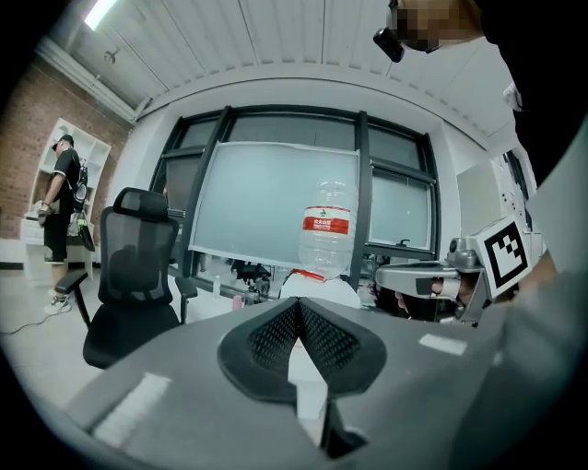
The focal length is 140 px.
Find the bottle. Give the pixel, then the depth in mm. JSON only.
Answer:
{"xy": [326, 234], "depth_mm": 514}

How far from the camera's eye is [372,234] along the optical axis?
3.787ft

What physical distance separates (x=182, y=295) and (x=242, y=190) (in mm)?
1062

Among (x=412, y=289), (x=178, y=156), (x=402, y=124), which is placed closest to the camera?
(x=412, y=289)

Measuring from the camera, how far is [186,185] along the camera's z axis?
133.2 cm

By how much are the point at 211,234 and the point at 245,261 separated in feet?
1.455

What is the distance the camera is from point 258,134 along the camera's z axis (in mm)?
1368

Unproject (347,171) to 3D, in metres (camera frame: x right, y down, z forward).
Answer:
(0.514, -0.604, 1.211)

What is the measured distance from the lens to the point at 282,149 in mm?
1275

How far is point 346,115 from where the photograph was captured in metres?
1.232

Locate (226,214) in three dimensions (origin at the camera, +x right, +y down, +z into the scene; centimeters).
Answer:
(-66.6, -20.3, 128.5)

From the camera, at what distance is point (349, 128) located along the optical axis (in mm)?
1307

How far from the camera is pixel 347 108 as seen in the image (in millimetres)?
1163

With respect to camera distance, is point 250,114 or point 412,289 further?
point 250,114

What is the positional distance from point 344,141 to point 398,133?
770 millimetres

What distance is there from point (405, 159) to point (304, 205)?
134.5 cm

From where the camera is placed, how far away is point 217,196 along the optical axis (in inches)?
51.27
